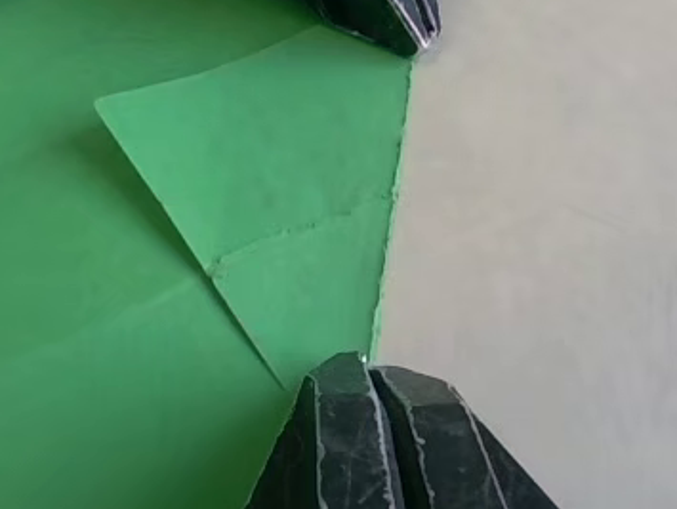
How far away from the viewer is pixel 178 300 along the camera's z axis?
11.2 centimetres

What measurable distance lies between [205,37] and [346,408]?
0.293 ft

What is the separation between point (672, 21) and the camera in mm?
147

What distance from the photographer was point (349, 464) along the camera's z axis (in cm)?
6.8

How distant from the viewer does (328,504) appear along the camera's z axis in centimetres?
6.4

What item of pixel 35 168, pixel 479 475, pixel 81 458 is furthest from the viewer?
pixel 35 168

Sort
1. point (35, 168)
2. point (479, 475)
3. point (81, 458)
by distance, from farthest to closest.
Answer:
point (35, 168) > point (81, 458) > point (479, 475)

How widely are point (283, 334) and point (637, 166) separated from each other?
0.067m

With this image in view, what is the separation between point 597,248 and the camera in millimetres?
118

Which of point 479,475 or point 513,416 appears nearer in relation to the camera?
point 479,475

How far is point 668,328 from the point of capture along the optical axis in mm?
110

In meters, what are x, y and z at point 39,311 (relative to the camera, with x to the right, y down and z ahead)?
(-0.045, 0.009, 0.109)

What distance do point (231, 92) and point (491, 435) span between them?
8.4 centimetres

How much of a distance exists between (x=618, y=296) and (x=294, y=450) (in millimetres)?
63

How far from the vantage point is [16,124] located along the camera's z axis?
0.423ft

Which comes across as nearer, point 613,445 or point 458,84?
point 613,445

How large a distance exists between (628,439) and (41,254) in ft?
0.297

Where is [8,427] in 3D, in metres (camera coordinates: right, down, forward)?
(-0.045, 0.024, 0.100)

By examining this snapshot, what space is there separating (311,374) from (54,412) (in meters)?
0.040

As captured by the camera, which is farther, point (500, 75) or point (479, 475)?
point (500, 75)

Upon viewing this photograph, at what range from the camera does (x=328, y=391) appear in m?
0.079

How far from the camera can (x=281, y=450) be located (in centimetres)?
7.5

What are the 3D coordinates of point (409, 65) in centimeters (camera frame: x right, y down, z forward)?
(1.3, -3.4, 13.6)
